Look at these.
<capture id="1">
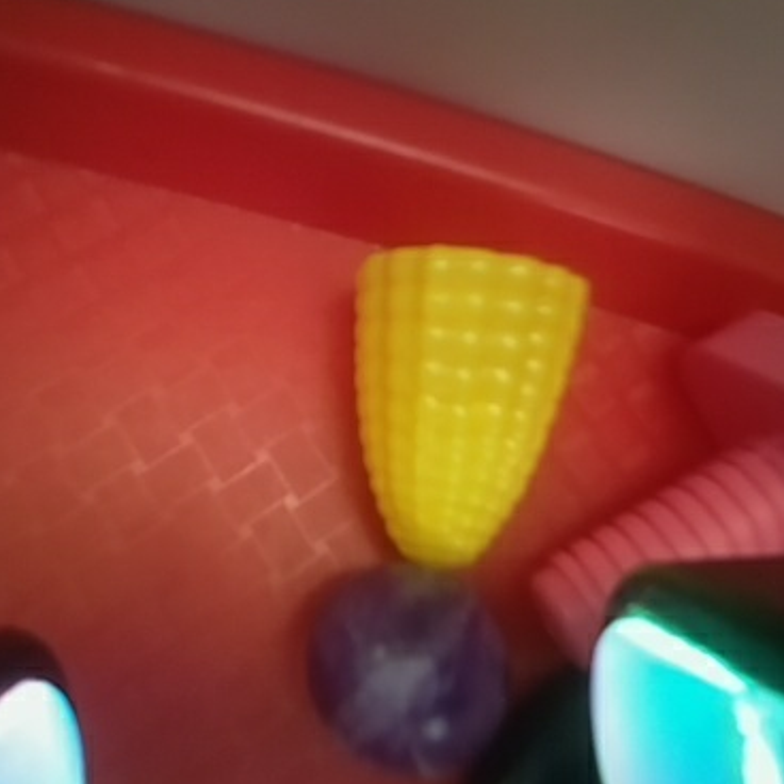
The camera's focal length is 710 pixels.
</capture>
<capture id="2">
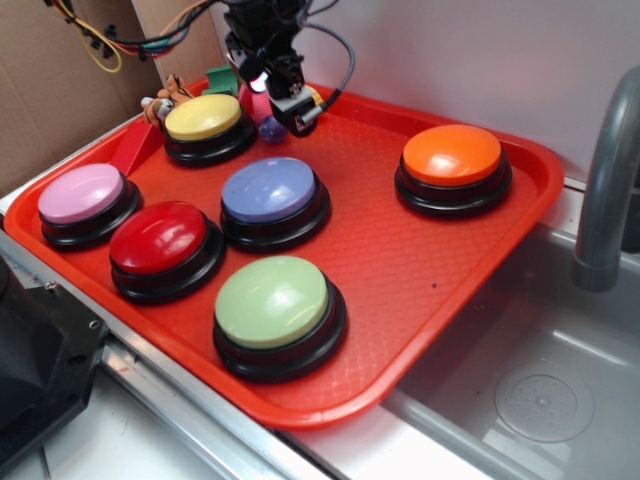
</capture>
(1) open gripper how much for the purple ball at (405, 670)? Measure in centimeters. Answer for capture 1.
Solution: 2.5 centimeters
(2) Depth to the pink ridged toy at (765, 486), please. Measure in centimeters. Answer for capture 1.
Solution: 9.6 centimeters
